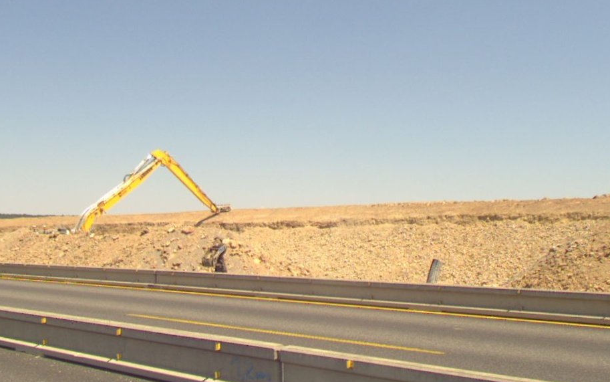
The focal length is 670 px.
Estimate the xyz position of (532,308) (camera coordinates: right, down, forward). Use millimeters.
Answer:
(3811, 1920, 11395)

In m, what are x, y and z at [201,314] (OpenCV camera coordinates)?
(-1.92, 2.22, 12.21)

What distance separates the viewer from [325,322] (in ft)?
35.9

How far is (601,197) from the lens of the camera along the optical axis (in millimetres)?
39444

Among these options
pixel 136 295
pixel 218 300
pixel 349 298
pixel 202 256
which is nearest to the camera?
pixel 349 298

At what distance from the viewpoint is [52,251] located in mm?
30760

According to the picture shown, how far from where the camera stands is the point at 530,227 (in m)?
40.1

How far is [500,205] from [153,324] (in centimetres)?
3530

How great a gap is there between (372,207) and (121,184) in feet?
62.3

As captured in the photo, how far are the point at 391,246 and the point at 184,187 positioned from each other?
65.5 ft

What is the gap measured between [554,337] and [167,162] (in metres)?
47.0

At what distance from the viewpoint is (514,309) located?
11.6 meters

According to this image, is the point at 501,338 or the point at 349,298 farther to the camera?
the point at 349,298

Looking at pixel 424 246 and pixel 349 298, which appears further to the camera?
pixel 424 246

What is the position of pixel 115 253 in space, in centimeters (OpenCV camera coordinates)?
(-779, 250, 2676)

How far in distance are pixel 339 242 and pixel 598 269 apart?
3101 centimetres

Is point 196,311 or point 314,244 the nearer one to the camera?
point 196,311

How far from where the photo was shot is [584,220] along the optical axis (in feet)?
127

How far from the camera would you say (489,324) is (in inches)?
430

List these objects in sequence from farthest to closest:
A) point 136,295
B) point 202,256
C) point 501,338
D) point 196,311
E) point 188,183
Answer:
point 188,183 > point 202,256 > point 136,295 > point 196,311 > point 501,338

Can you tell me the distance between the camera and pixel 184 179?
55391mm

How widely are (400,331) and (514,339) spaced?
1600 mm

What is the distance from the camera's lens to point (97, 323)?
10810 mm
